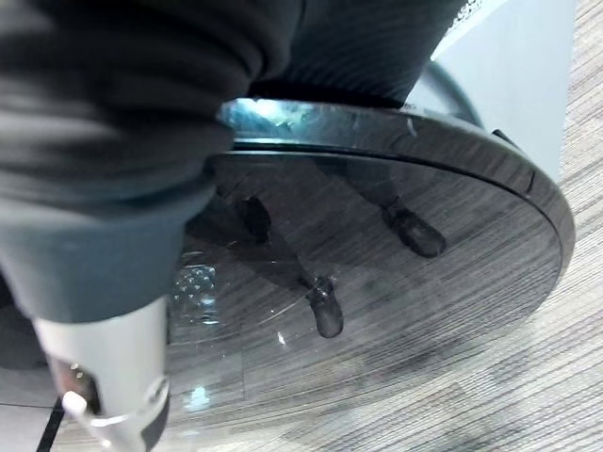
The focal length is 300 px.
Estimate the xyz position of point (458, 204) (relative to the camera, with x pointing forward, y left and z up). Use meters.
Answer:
(0.100, -0.057, 0.011)

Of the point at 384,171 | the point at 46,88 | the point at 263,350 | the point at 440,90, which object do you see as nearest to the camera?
the point at 46,88

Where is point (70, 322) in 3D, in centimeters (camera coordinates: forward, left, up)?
(9.2, 6.7, -2.6)

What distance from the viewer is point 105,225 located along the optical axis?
75 mm

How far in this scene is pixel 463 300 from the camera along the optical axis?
0.202 metres

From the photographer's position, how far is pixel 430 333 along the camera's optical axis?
243 millimetres

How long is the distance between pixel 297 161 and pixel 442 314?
7.49 inches

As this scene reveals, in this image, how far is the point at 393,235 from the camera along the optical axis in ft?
0.426

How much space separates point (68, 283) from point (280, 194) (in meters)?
0.065

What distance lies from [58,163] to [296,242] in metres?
0.065

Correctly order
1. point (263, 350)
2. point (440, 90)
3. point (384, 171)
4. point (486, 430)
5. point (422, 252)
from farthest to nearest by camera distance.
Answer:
point (486, 430)
point (263, 350)
point (422, 252)
point (440, 90)
point (384, 171)

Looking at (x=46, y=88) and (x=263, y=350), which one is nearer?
(x=46, y=88)

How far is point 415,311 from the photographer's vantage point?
8.49 inches

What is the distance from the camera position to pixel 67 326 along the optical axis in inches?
3.61

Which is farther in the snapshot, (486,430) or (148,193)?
(486,430)

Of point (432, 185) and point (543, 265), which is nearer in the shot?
point (432, 185)

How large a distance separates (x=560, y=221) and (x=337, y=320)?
0.127 m

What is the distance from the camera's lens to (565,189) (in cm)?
49.4

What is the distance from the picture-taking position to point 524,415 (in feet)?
1.348

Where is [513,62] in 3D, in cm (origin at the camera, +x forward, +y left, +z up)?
(14.9, -11.3, 8.8)

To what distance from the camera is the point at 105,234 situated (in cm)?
7.7

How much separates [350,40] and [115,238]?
74 mm

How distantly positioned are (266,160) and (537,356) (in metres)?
0.547
